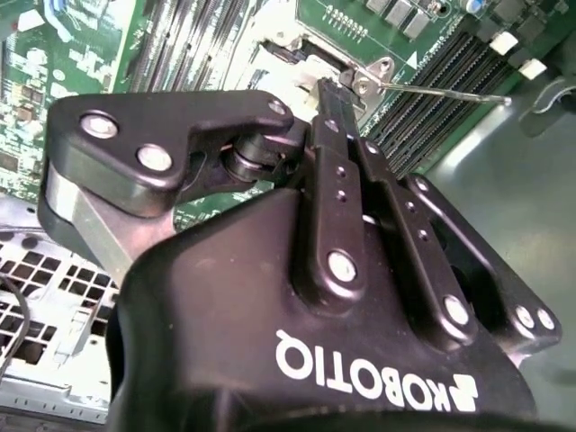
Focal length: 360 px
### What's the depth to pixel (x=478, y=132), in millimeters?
194 mm.

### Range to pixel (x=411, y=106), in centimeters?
18.5 cm.

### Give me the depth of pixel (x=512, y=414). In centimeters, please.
6.4 cm.

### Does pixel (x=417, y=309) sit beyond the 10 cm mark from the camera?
No.

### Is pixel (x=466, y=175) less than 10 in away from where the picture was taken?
Yes.

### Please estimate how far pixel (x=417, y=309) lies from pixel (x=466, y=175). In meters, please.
0.148 m.

